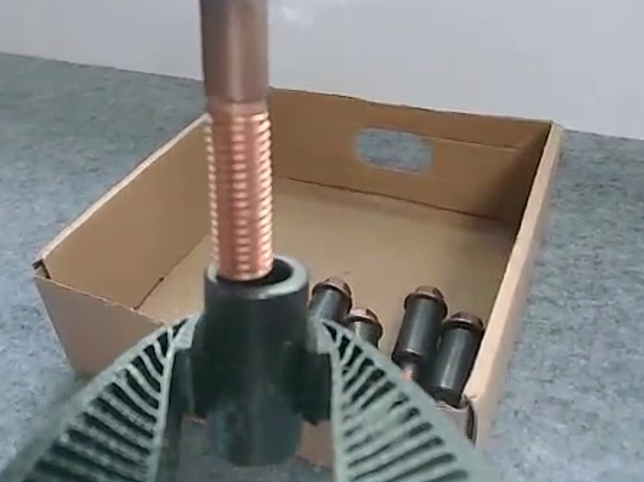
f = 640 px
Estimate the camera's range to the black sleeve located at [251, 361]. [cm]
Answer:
11.4 cm, roughly.
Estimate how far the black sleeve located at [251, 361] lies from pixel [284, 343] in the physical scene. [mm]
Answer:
Close to 6 mm.
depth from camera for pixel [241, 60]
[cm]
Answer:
Looks like 9.4 cm.
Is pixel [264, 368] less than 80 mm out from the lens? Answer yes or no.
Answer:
no
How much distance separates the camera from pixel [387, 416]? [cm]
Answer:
Its depth is about 9.8 cm.
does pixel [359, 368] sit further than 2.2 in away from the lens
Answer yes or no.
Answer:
yes
